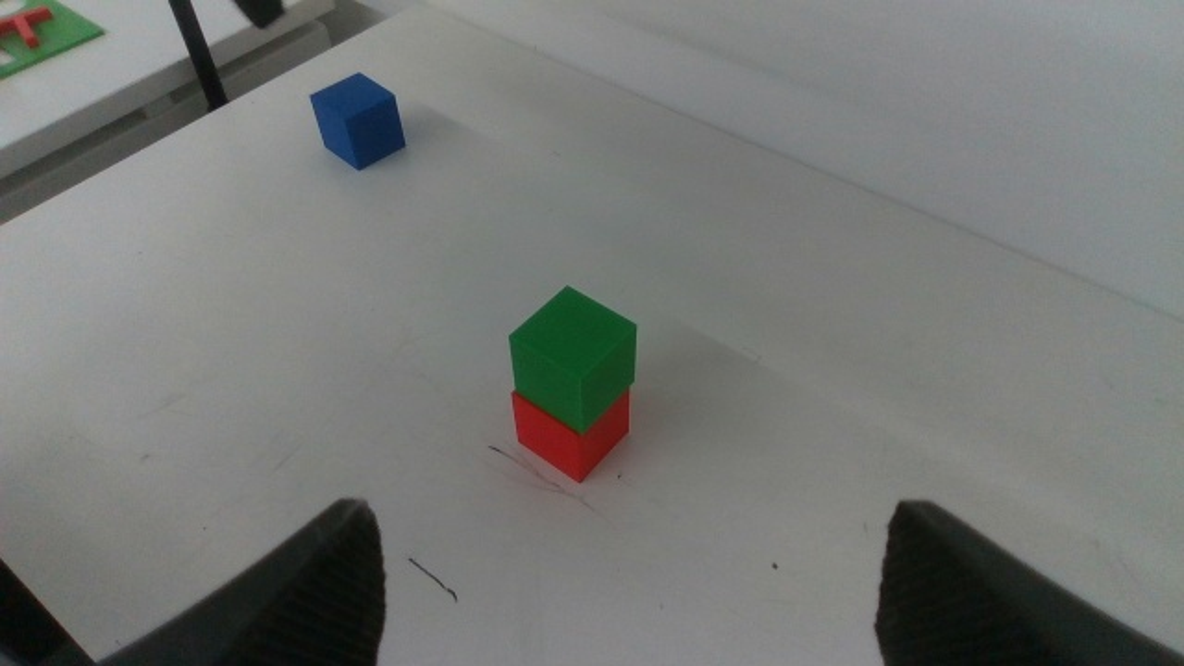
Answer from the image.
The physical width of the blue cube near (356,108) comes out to 7.1 cm.
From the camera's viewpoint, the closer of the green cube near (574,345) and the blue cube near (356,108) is the green cube.
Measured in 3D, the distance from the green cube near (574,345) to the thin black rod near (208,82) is 57.9 cm.
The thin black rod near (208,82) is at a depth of 80.2 cm.
